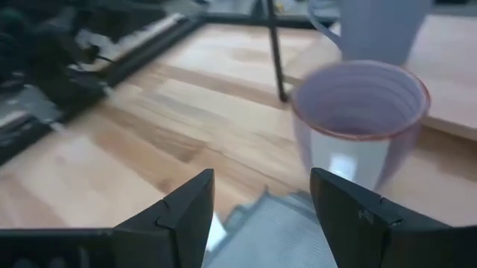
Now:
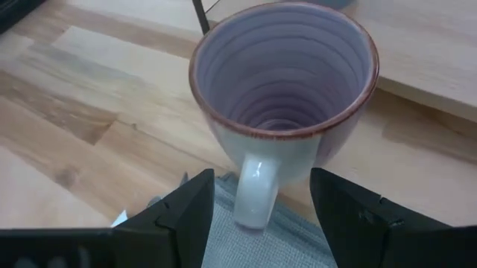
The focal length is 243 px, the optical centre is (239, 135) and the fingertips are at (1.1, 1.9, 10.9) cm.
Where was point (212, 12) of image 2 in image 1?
[288, 69]
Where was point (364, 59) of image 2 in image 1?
[416, 93]
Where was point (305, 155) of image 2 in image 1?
[377, 157]
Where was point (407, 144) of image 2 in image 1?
[465, 178]
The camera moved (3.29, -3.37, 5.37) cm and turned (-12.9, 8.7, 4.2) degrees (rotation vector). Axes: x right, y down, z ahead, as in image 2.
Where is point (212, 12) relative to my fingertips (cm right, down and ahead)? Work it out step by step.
In image 1: (288, 69)
Lens distortion: small
With the camera's turn undone = (288, 69) rotated by (12.9, -8.7, -4.2) degrees = (246, 5)
Shift in x = 246 − 212 = 34 px
Pixels from centre = 246 − 239 = 7 px
Depth = (focal length × move right − pixels from centre × move ahead) / shift = (243 × 3.29 − 7 × 5.37) / 34 = (799.47 − 37.59) / 34 = 761.88 / 34 = 22.4 cm
Right of the camera ≈ -2.5 cm
Down from the camera ≈ -11.5 cm
From the fingertips = (right, down, depth) − fingertips = (-2.5, -11.5, 22.4) − (1.1, 1.9, 10.9) = (-3.6, -13.4, 11.5) cm
Between the fingers? no
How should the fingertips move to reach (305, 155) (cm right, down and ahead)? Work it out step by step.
In image 1: (377, 157)
Lens distortion: small
With the camera's turn undone = (377, 157) rotated by (12.9, -8.7, -4.2) degrees = (332, 94)
Shift in y = 94 − 155 = -61 px
Pixels from centre = 94 − 135 = -41 px
Depth = (focal length × move down − pixels from centre × move ahead) / shift = (243 × (-3.37) − (-41) × 5.37) / (-61) = (-818.91 − (-220.17)) / (-61) = -598.74 / (-61) = 9.8 cm
Right of the camera = (x − centre x) × depth / focal length = (305 − 239) × 9.8 / 243 = 2.7 cm
Down from the camera = (y − centre y) × depth / focal length = (155 − 135) × 9.8 / 243 = 0.8 cm
From the fingertips = (right, down, depth) − fingertips = (2.7, 0.8, 9.8) − (1.1, 1.9, 10.9) = (1.6, -1.1, -1.1) cm
Between the fingers? maybe
